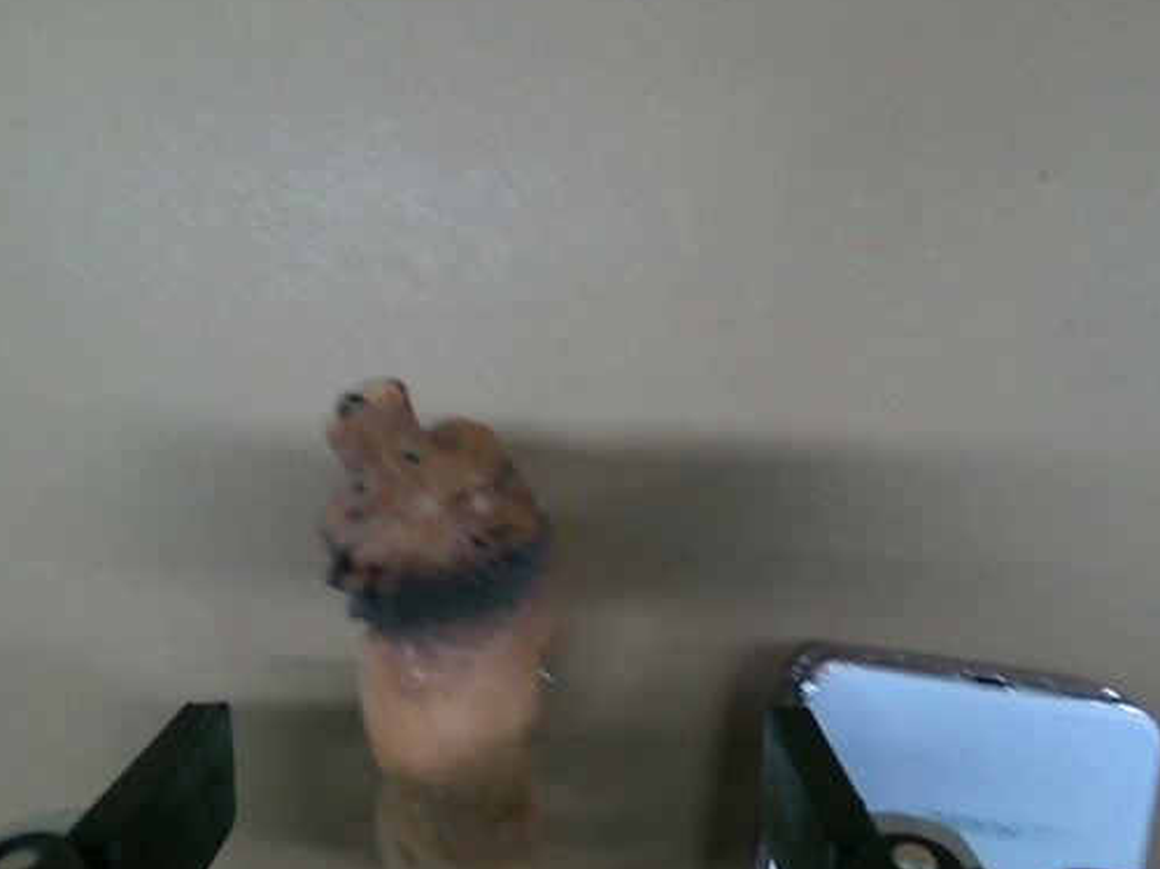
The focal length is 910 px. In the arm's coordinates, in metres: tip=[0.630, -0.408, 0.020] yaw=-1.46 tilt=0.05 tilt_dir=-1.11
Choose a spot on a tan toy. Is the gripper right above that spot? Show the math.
Tan toy: at (434, 525)
Going straight down, the gripper lands at: (500, 726)
Offset right in the image ≈ -0.007 m
Offset up in the image ≈ 0.047 m
Image right, in the arm's axes = (cos(yaw), sin(yaw)) = (cos(-1.46), sin(-1.46)) = (0.111, -0.994)
Image up, in the arm's axes = (-sin(yaw), cos(yaw)) = (0.994, 0.111)
Move = offset right × image right + offset up × image up = -0.007 × (0.111, -0.994) + 0.047 × (0.994, 0.111) = (0.046, 0.012) m
New position = tip + move = (0.630, -0.408) + (0.046, 0.012) = (0.676, -0.396) m
Length of the move = √(0.046² + 0.012²) = 0.048 m
Lined up (within 0.02 m)? 0.048 ≥ 0.02, so no
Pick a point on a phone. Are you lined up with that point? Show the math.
Phone: at (1033, 765)
Going straight down, the gripper lands at: (500, 726)
Offset right in the image ≈ 0.111 m
Offset up in the image ≈ -0.021 m
Image right, in the arm's axes = (cos(yaw), sin(yaw)) = (cos(-1.46), sin(-1.46)) = (0.111, -0.994)
Image up, in the arm's axes = (-sin(yaw), cos(yaw)) = (0.994, 0.111)
Move = offset right × image right + offset up × image up = 0.111 × (0.111, -0.994) + (-0.021) × (0.994, 0.111) = (-0.009, -0.113) m
New position = tip + move = (0.630, -0.408) + (-0.009, -0.113) = (0.621, -0.521) m
Length of the move = √((-0.009)² + (-0.113)²) = 0.113 m
Lined up (within 0.02 m)? 0.113 ≥ 0.02, so no
